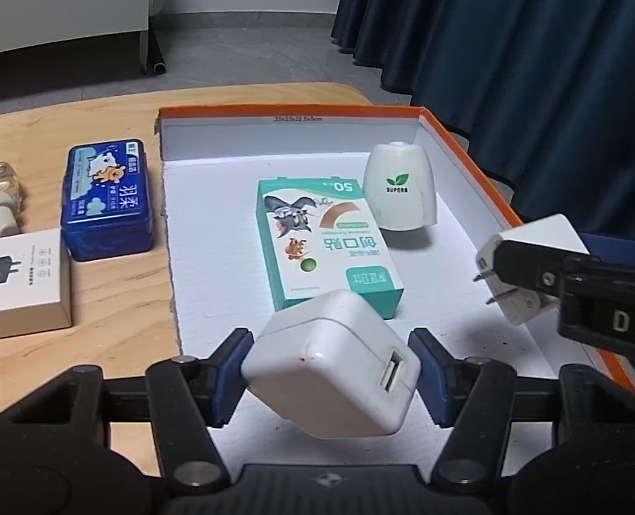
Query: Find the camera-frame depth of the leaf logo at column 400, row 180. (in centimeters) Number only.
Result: 28.1
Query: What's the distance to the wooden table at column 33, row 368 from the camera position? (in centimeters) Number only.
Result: 20.1
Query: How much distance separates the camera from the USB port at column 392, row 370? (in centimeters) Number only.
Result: 11.2
